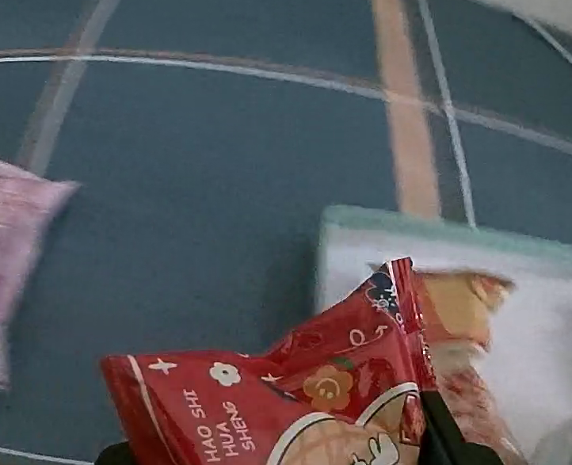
Range to the red peanut snack packet @ 289,447?
8.5 cm

Determine the additional camera distance of the blue plaid cloth @ 218,114 over the tray @ 455,229.
4.1 cm

camera to point 158,384 distance pls
8.2 cm

What margin of depth does point 51,49 have over point 109,305?
6.5 cm

Compute the depth of point 474,200 in camera coordinates.
27.2 cm

Looking at this photo, what's the depth of point 283,292?
22.1 cm

